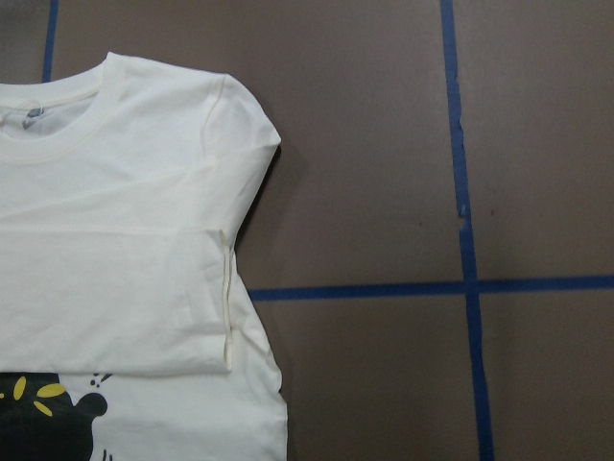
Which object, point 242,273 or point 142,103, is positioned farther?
point 142,103

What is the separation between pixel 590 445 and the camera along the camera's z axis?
0.299 meters

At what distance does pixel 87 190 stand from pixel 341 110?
24.9cm

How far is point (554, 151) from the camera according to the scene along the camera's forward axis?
1.115ft

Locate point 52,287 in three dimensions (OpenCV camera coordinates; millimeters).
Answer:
(-235, 54, 406)

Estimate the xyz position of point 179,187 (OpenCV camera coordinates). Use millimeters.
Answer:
(-116, -37, 401)

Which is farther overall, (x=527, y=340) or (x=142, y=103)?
(x=142, y=103)

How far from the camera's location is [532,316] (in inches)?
12.67

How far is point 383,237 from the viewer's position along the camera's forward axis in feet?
1.166

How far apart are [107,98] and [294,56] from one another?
189 millimetres

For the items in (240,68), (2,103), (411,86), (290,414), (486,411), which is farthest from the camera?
(2,103)

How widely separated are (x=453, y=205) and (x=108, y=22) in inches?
15.26

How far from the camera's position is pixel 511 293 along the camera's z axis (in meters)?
0.328

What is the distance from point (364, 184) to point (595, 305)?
190 mm

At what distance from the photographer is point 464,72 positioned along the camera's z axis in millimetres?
366

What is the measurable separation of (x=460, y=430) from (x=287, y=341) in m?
0.142

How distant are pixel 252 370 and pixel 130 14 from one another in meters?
0.370

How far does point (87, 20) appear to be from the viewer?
0.461m

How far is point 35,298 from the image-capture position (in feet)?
1.339

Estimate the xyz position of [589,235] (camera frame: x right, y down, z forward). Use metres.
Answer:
(0.206, 0.005, 0.324)

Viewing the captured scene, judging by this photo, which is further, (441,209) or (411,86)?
(411,86)

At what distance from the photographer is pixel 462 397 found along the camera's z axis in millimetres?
321

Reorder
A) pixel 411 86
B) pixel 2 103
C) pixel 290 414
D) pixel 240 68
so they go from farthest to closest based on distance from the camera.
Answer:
pixel 2 103, pixel 240 68, pixel 411 86, pixel 290 414
